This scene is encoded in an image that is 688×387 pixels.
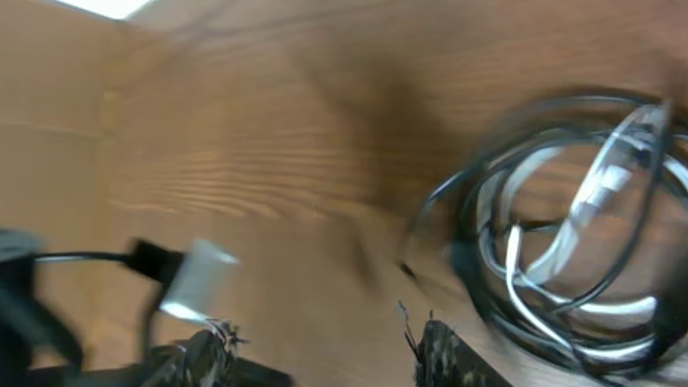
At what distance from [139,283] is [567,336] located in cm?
61.2

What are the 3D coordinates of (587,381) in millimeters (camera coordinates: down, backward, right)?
(112, -289, 145)

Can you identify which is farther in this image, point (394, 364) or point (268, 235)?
point (268, 235)

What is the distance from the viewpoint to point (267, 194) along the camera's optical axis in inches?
20.04

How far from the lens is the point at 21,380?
195 millimetres

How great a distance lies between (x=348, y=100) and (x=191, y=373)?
380 millimetres

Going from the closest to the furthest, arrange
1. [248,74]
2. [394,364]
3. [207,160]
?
1. [394,364]
2. [248,74]
3. [207,160]

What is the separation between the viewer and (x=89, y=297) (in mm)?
834

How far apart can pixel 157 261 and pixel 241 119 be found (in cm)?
32.0

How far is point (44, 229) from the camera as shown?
0.768 meters

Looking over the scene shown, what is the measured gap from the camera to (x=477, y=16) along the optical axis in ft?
1.173

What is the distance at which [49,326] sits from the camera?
19.8 centimetres

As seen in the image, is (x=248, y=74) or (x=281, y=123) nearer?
(x=281, y=123)

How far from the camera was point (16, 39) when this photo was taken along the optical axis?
727mm

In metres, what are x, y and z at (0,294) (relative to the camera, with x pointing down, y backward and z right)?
(0.041, -0.180, -0.140)

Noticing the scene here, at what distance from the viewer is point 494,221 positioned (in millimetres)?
336

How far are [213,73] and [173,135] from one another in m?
0.124

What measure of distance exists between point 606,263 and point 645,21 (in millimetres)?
143

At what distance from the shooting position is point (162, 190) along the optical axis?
0.676 meters

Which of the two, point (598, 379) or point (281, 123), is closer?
point (598, 379)

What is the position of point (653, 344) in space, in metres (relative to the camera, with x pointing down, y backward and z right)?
(0.083, -0.269, 0.170)

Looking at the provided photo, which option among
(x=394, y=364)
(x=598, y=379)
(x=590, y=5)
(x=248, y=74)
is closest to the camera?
(x=598, y=379)

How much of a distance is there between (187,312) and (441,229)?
203 mm
